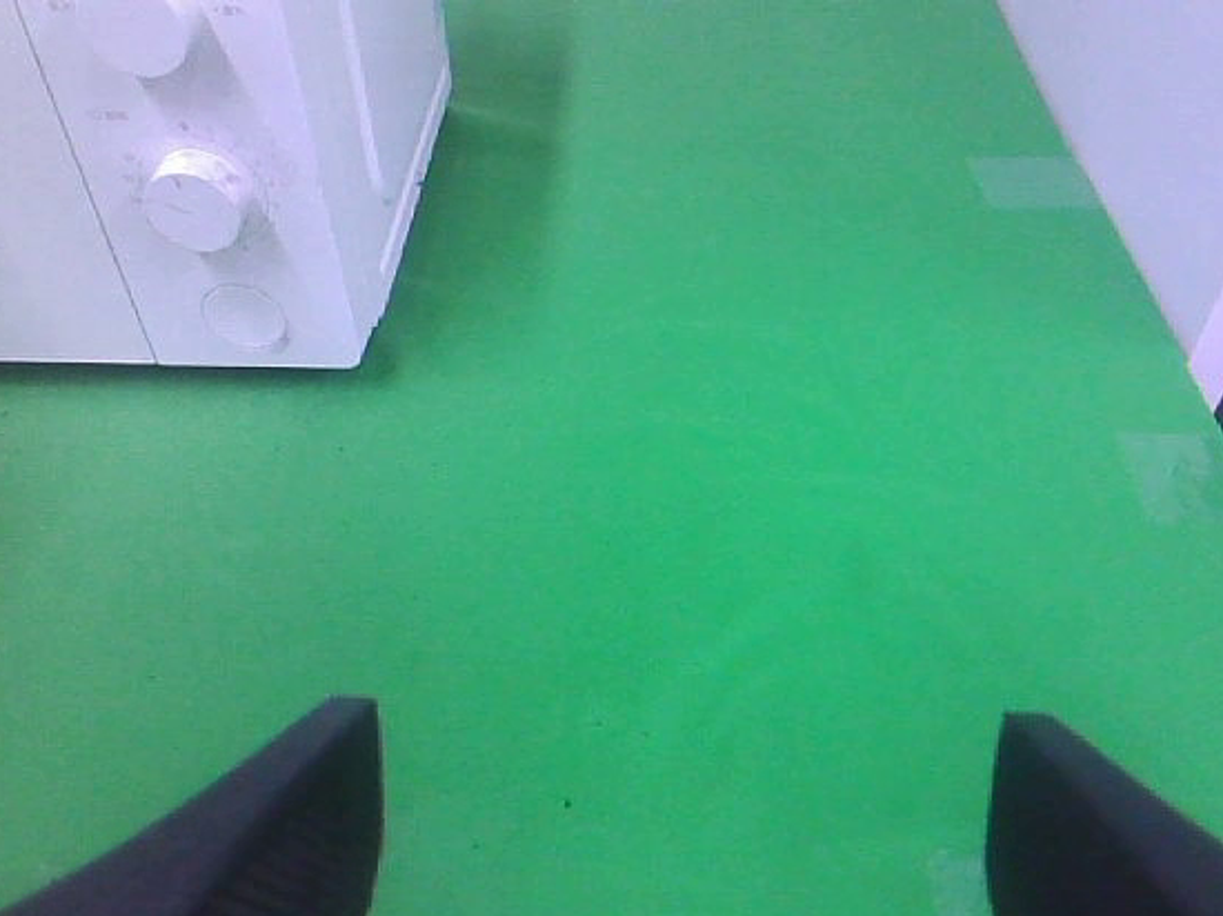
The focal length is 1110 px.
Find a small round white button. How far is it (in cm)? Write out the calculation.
Position in the image: (196, 194)
Edge pixels: (176, 243), (219, 157)
Size in pixels = √((219 - 176)² + (243 - 157)²) = 96 px
Physical size ≈ 3.9 cm
Depth = focal length · physical size / size in pixels = 1110 · 3.9 / 96 = 45.1 cm
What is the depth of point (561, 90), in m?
0.72
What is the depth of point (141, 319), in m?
0.49
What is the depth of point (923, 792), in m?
0.40
